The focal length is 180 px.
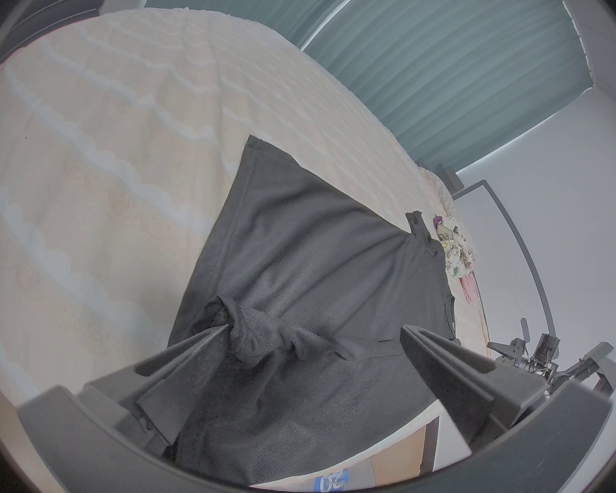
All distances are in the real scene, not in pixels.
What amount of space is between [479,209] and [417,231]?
1471 millimetres

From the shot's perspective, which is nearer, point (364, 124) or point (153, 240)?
point (153, 240)

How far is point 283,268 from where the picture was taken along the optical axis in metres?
0.146

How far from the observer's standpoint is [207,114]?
0.527ft

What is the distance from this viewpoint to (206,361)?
0.224 ft

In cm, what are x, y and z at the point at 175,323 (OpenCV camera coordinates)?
(-7.8, 4.6, 9.2)

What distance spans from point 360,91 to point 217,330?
171.8cm

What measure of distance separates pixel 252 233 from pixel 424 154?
2.028 metres

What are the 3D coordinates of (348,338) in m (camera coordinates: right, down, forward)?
(0.036, 0.084, 0.157)

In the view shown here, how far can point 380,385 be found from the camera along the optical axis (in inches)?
6.02

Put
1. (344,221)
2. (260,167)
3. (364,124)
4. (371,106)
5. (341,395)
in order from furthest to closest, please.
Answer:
(371,106) → (364,124) → (344,221) → (260,167) → (341,395)

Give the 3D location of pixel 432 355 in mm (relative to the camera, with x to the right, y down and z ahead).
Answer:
(50, 45, 60)

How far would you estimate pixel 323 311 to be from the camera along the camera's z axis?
0.153 meters

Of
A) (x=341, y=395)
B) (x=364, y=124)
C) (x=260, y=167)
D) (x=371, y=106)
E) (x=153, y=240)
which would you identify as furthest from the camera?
(x=371, y=106)

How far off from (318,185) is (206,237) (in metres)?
0.144

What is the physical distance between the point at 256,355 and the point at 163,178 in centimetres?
14.3

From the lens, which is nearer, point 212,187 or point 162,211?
point 162,211

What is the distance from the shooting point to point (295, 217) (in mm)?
174

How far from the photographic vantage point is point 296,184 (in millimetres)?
193

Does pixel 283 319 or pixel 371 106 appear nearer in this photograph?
pixel 283 319

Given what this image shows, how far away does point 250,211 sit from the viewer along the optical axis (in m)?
0.148

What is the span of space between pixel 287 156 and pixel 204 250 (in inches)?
5.73

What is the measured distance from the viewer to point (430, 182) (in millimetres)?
1235
